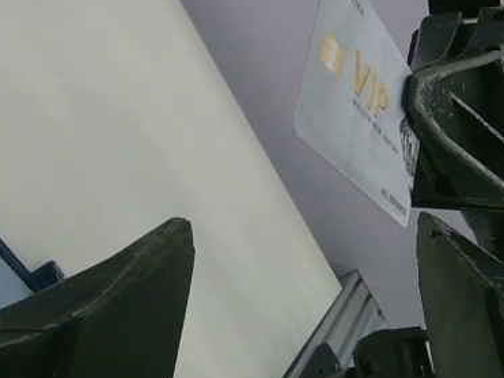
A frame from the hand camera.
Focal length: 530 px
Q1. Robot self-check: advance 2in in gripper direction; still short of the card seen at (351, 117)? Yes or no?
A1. No

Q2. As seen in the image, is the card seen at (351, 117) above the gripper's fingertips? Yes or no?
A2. Yes

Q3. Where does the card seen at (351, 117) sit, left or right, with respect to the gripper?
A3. Right

